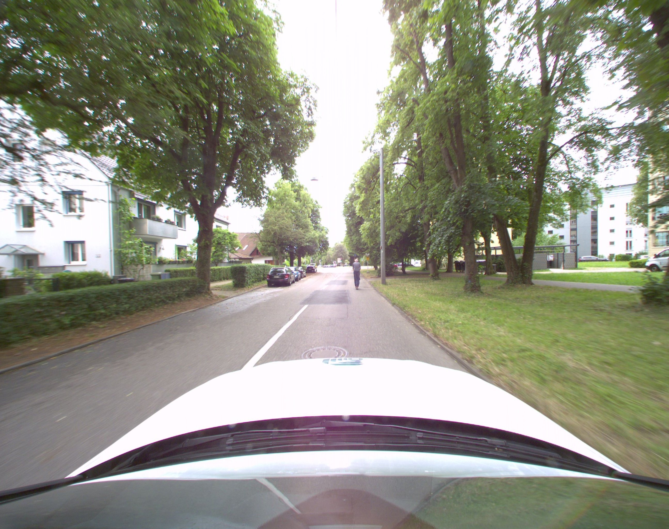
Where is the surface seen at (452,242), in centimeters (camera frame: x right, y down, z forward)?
(471, -82, 1040)

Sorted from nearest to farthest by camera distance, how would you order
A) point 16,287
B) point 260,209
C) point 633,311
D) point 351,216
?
point 633,311 → point 16,287 → point 260,209 → point 351,216

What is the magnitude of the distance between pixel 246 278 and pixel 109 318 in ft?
31.6

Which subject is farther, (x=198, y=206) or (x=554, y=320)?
(x=198, y=206)

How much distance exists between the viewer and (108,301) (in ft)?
22.9

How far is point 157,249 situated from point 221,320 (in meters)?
15.9

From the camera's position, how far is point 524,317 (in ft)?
20.6

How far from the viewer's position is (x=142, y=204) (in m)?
17.8

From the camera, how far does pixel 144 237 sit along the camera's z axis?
57.8ft

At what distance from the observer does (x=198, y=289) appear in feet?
36.5

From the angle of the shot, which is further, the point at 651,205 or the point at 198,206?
the point at 198,206

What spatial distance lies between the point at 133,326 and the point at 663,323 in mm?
12600

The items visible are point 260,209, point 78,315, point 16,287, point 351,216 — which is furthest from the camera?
point 351,216

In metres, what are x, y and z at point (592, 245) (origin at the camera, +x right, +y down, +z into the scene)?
(60.18, -4.16, 59.49)

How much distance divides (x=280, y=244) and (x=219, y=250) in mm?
9221

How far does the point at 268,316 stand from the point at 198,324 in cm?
186

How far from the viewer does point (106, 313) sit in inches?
281

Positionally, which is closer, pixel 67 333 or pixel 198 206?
pixel 67 333

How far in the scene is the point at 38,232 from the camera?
14633 millimetres

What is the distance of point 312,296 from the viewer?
40.3ft

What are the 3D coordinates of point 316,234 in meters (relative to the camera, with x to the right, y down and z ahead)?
(-3.37, -4.16, 37.56)

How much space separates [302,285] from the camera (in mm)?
19561

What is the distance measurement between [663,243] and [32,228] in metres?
28.7
